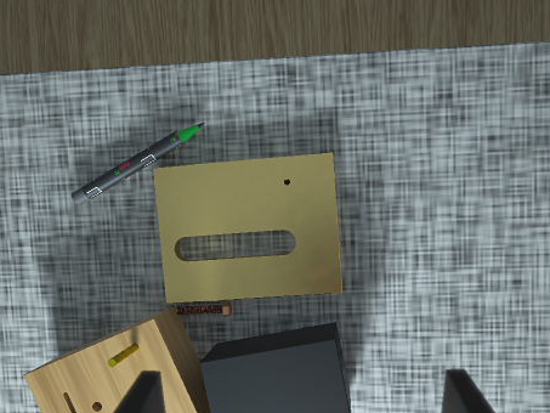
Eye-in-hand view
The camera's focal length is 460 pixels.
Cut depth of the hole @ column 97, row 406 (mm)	10 millimeters
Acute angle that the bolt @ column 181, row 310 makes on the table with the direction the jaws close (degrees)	3 deg
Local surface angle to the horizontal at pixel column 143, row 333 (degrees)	0 deg
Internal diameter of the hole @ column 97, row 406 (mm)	9 millimeters
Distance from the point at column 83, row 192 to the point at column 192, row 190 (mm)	101 millimeters
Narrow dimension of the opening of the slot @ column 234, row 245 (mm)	22 millimeters
